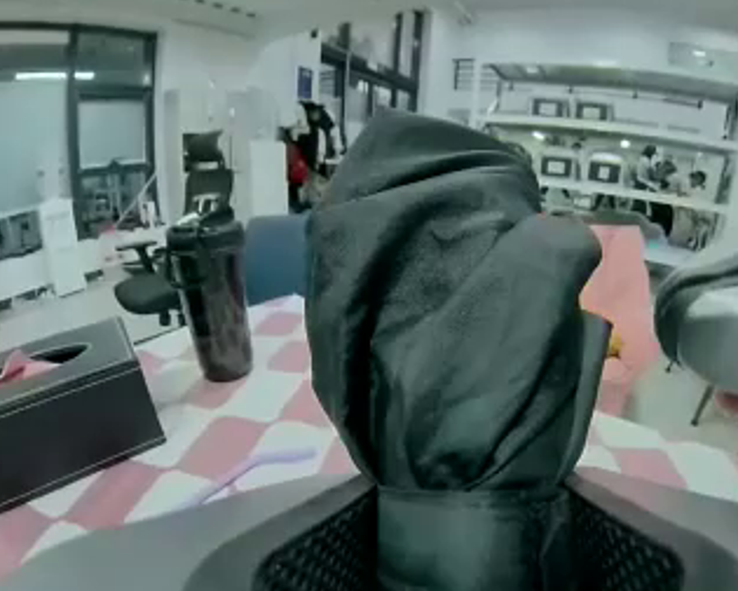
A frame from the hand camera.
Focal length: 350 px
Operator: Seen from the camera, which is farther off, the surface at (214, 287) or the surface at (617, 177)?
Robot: The surface at (617, 177) sits farther back.
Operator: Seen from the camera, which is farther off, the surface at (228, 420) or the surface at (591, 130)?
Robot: The surface at (591, 130) sits farther back.
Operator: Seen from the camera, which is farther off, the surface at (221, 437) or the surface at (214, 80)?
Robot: The surface at (214, 80) sits farther back.
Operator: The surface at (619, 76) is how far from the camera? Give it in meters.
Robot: I'd estimate 1.84 m.
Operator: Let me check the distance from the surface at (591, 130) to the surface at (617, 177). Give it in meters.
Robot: Approximately 0.39 m.
